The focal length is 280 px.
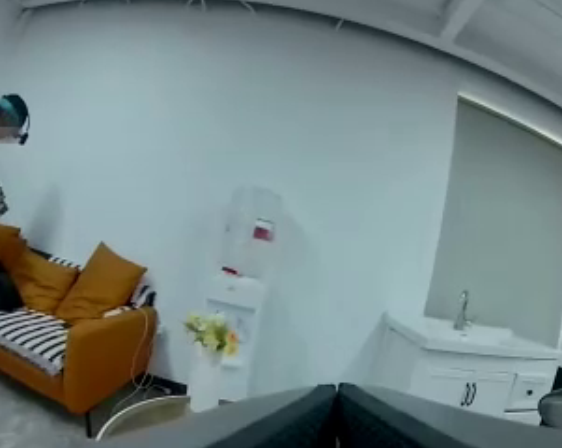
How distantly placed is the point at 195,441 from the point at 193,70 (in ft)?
7.088

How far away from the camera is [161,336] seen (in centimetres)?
163.2

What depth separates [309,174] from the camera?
1.688 meters

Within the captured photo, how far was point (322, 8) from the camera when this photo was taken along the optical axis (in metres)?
1.696

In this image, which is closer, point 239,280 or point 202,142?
point 239,280

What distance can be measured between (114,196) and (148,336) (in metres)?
0.894

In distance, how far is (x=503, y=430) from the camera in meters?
0.052

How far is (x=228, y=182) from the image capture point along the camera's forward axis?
1.712 meters

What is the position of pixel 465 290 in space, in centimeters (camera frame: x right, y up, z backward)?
(112.1, -40.4, -146.2)

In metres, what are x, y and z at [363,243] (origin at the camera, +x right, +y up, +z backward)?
(0.485, -0.115, -1.621)

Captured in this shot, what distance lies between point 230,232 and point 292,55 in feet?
4.209

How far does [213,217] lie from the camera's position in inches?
66.65

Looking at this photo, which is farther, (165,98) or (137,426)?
(165,98)

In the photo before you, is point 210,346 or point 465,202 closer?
point 210,346

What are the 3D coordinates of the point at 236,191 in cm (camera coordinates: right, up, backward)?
(-23.5, 17.0, -148.7)

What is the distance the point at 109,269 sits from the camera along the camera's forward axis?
5.167ft

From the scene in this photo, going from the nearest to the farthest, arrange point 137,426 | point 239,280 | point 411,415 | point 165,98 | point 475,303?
point 411,415, point 137,426, point 239,280, point 475,303, point 165,98

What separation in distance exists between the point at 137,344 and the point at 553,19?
10.600 ft

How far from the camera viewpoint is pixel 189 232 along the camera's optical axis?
169.3cm

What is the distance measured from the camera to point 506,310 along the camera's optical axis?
1.568 meters

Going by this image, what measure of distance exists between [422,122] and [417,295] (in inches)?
45.48

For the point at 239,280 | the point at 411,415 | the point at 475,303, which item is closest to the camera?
the point at 411,415

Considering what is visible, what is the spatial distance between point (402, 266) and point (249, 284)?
918 millimetres
